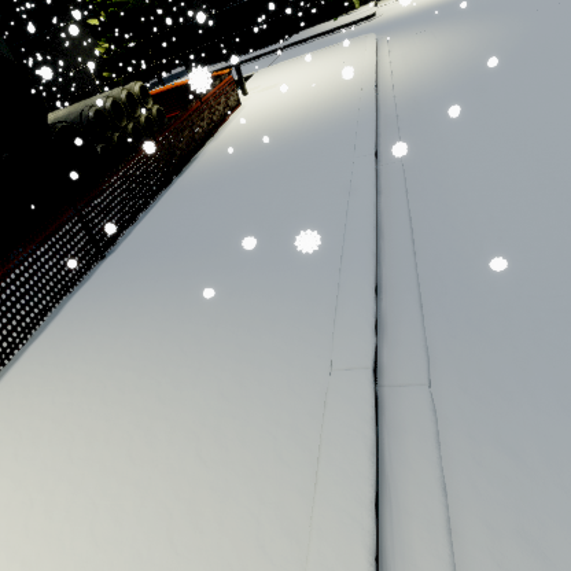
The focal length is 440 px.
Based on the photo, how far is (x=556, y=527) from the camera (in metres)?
2.55

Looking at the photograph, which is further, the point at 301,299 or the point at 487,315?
the point at 301,299

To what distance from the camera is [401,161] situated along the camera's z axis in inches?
301

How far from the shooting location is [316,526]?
2.53 meters

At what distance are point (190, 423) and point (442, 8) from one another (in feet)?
76.6

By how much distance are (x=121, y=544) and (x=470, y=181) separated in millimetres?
6047

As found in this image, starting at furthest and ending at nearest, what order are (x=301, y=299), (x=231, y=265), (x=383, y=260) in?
(x=231, y=265) > (x=383, y=260) > (x=301, y=299)

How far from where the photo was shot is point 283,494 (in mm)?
2769

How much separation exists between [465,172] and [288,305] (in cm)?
377

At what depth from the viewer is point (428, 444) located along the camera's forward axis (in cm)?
308

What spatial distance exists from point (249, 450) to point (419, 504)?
117 centimetres

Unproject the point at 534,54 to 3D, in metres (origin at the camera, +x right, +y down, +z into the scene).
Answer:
(5.38, -5.02, 10.85)

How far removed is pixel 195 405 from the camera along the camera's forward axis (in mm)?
3661

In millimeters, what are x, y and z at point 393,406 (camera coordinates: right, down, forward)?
(810, 943, 3415)

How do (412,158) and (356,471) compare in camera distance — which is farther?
(412,158)

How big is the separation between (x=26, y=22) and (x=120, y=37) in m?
8.31

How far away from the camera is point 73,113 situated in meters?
12.8

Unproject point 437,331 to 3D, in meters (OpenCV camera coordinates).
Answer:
(1.34, 0.43, 4.12)

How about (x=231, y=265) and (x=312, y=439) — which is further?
(x=231, y=265)

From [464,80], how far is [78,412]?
421 inches

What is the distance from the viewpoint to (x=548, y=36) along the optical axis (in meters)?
11.8

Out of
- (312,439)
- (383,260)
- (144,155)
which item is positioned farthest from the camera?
(144,155)

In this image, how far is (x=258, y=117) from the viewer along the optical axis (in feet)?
42.2
